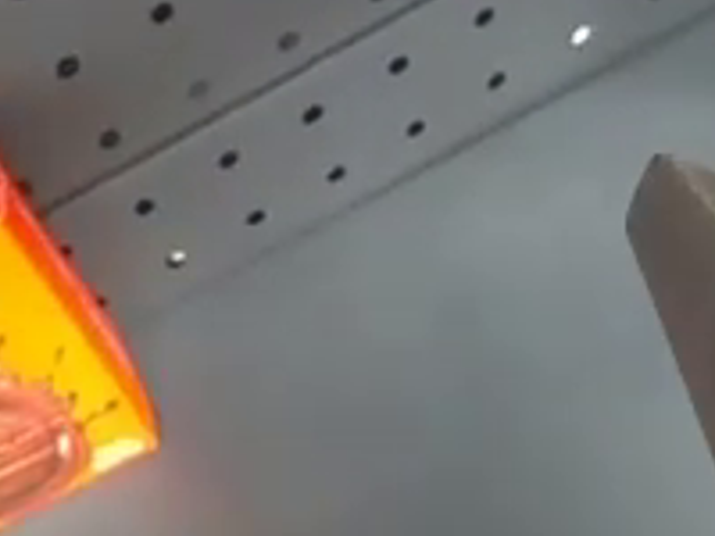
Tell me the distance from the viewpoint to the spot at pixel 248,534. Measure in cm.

about 28.2 cm

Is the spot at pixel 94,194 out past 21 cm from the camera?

yes

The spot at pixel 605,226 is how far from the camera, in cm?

about 32.4 cm

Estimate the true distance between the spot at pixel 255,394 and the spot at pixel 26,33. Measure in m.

about 0.108 m

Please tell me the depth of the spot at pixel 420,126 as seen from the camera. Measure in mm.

about 350 mm

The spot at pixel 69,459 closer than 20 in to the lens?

yes

